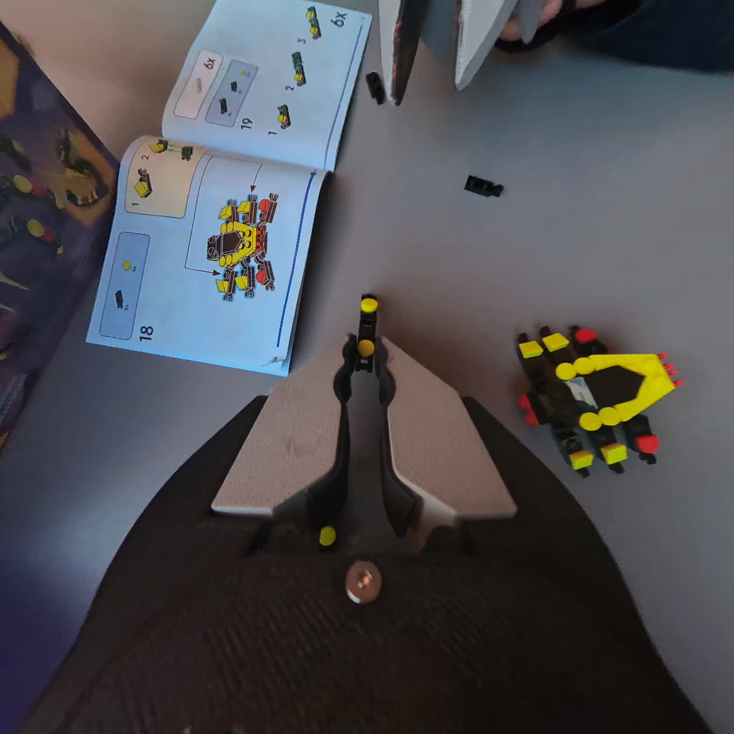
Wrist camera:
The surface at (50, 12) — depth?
7.8 inches
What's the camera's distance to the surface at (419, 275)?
6.9 inches
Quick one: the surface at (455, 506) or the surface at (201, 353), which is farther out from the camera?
The surface at (201, 353)
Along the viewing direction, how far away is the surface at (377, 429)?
6.1 inches
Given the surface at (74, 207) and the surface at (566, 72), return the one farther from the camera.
The surface at (566, 72)
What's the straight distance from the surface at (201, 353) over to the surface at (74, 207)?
3.3 inches
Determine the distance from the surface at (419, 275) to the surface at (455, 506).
5.4 inches
